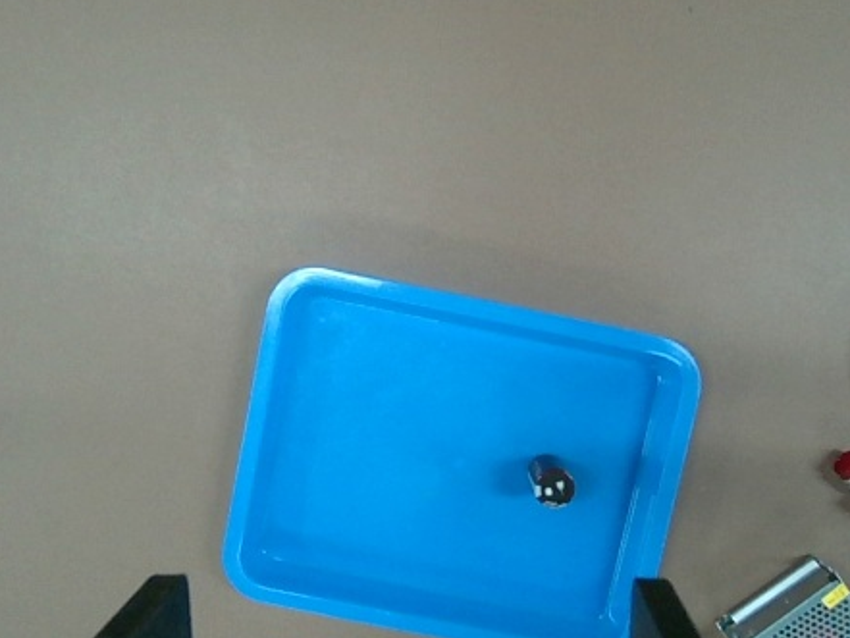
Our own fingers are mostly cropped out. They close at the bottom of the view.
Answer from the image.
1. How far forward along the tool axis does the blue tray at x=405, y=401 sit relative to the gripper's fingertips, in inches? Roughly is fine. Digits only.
17
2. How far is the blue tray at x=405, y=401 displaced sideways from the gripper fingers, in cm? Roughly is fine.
3 left
